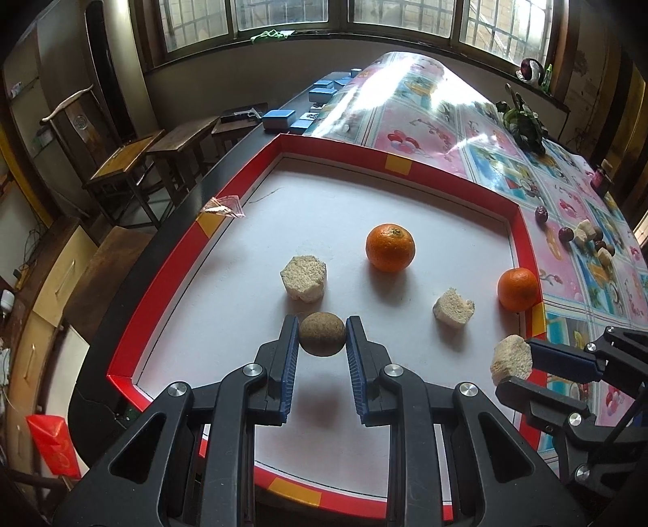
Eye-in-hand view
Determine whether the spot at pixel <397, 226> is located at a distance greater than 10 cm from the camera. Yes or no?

Yes

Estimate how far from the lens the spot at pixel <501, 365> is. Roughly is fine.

The distance between the lens and the spot at pixel <501, 365> is 9 cm.

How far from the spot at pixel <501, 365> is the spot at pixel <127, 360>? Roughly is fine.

The spot at pixel <501, 365> lies at a distance from the spot at pixel <127, 360> of about 21 cm.

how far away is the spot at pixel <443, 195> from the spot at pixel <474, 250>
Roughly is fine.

Going straight from the spot at pixel <474, 250> to the spot at pixel <443, 195> covers 7 cm.

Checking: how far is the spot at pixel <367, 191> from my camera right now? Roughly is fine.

Along the camera's viewing axis, the spot at pixel <367, 191> is 22 cm out.

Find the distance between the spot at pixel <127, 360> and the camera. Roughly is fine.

The spot at pixel <127, 360> appears at a camera distance of 11 cm.

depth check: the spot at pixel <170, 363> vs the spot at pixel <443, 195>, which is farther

When the spot at pixel <170, 363> and the spot at pixel <443, 195> are compared by camera distance, the farther is the spot at pixel <443, 195>.

